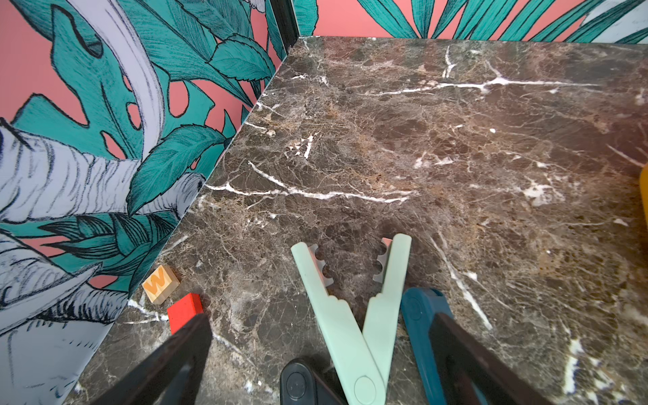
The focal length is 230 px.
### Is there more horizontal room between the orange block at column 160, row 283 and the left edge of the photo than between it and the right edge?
no

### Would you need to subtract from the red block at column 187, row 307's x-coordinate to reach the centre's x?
no

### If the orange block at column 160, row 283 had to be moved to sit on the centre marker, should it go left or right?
right

